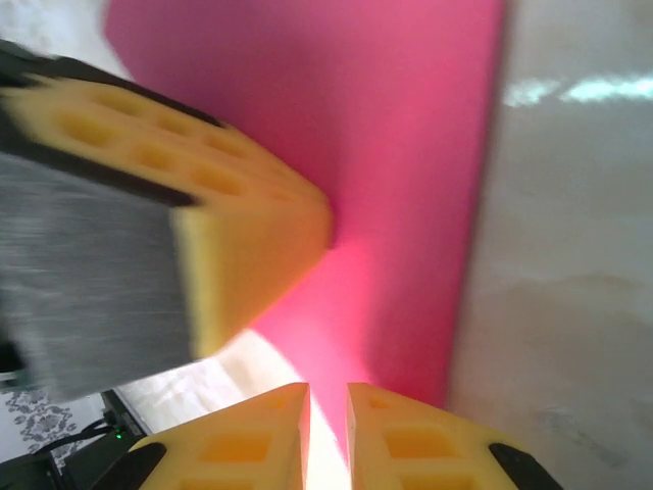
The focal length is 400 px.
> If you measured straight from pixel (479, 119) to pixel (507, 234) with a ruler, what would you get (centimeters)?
1.9 cm
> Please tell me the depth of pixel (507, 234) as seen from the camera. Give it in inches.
2.6 in
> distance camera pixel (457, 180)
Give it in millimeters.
70 mm
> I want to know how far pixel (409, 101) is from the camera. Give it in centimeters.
7.2 cm
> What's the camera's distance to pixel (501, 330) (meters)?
0.073 m
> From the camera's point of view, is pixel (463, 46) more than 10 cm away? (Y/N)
N
